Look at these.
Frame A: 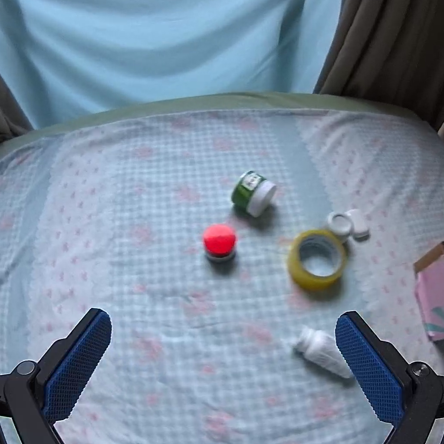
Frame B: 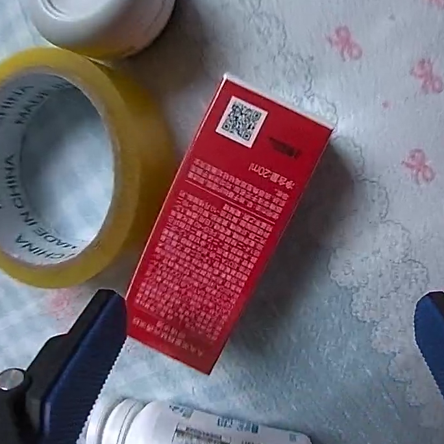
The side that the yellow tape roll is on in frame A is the right.
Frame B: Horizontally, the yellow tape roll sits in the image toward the left.
